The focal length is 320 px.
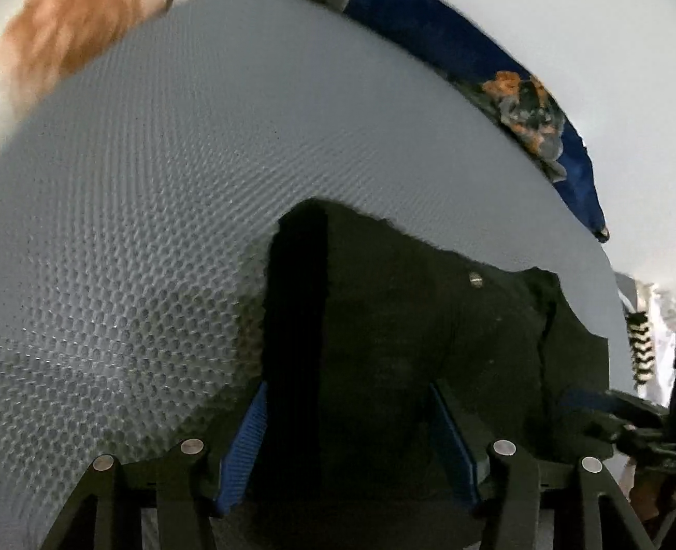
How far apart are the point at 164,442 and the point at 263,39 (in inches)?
12.23

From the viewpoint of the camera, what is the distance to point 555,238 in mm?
417

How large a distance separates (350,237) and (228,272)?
56 mm

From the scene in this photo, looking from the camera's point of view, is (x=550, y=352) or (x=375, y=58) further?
(x=375, y=58)

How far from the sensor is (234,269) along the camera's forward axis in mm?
139

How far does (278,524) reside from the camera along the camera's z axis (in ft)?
0.31

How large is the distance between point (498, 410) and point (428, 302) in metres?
0.11

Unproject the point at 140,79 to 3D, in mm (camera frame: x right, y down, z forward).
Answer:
(-128, -130, 149)

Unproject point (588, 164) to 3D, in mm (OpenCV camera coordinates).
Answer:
(556, -265, 524)

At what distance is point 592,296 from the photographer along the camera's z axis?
462 millimetres

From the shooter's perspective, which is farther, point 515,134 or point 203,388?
point 515,134

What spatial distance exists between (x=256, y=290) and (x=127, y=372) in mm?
67

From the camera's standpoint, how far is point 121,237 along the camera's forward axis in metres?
0.12

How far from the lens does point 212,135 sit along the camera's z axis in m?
0.16

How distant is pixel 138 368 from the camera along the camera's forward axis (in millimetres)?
101

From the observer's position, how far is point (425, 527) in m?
0.10

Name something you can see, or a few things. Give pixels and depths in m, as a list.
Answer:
- grey mattress (112, 261): 0.109 m

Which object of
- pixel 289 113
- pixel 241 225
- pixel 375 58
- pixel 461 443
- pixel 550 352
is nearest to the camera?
pixel 461 443
